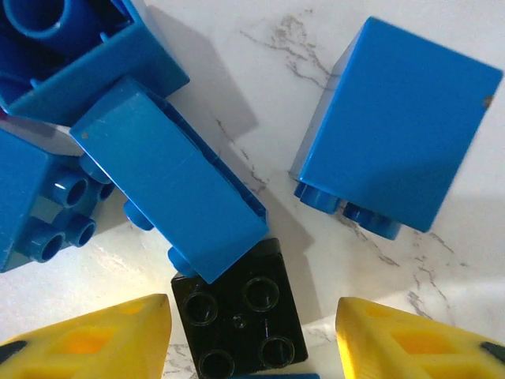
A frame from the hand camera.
The way the black lego seen at (241, 317) must go, vertically in the frame, to land at the blue lego seen at (170, 181) is up.
Direction to move the gripper sideways, toward the blue lego seen at (170, 181): left.
